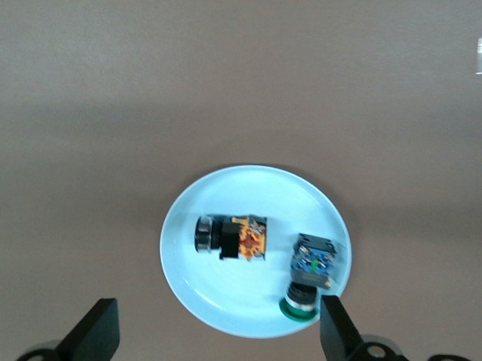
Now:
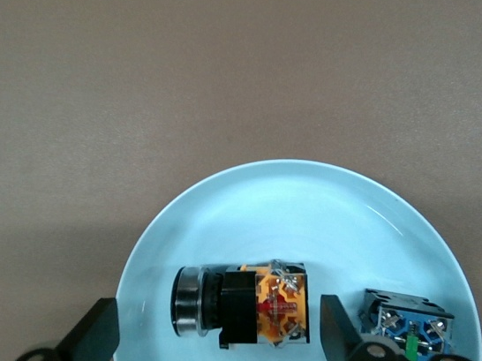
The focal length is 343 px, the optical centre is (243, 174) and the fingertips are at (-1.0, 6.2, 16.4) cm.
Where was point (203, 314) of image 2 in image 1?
[211, 243]
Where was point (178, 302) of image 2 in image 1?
[198, 236]
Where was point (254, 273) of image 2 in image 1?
[239, 224]
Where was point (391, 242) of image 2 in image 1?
[315, 210]
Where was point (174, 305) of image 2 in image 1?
[196, 238]
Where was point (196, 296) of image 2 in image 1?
[208, 233]
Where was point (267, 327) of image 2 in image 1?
[243, 250]
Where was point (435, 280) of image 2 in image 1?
[335, 232]
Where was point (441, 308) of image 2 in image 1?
[333, 247]
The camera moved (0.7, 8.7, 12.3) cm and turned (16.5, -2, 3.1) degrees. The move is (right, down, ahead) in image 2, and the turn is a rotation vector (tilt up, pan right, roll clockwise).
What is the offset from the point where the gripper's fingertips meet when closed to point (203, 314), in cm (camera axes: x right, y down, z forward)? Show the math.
Same point in image 1: (211, 243)
Lens distortion: small
Without the rotation = (211, 243) rotated by (-16.5, 2, -3.1) degrees = (227, 357)
Shift in y = 357 − 314 = 43 px
Pixels from centre = 357 − 174 = 183 px
Depth = (focal length × move down − pixels from centre × move ahead) / shift = (343 × 8.7 − 183 × 12.3) / 43 = (2984.1 − 2250.9) / 43 = 733.2 / 43 = 17.1 cm
Right of the camera = (x − centre x) × depth / focal length = (203 − 243) × 17.1 / 343 = -2.0 cm
Down from the camera = (y − centre y) × depth / focal length = (314 − 174) × 17.1 / 343 = 7.0 cm
From the fingertips = (right, down, depth) − fingertips = (-2.0, 7.0, 17.1) − (-1.0, 6.2, 16.4) = (-1.0, 0.8, 0.7) cm
Between the fingers? maybe
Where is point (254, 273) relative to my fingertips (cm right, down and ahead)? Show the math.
Same point in image 1: (239, 224)
Lens distortion: small
Without the rotation = (239, 224) rotated by (-16.5, 2, -3.1) degrees = (257, 332)
Shift in y = 332 − 273 = 59 px
Pixels from centre = 332 − 174 = 158 px
Depth = (focal length × move down − pixels from centre × move ahead) / shift = (343 × 8.7 − 158 × 12.3) / 59 = (2984.1 − 1943.4) / 59 = 1040.7 / 59 = 17.6 cm
Right of the camera = (x − centre x) × depth / focal length = (254 − 243) × 17.6 / 343 = 0.6 cm
Down from the camera = (y − centre y) × depth / focal length = (273 − 174) × 17.6 / 343 = 5.1 cm
From the fingertips = (right, down, depth) − fingertips = (0.6, 5.1, 17.6) − (-1.0, 6.2, 16.4) = (1.6, -1.1, 1.2) cm
Between the fingers? maybe
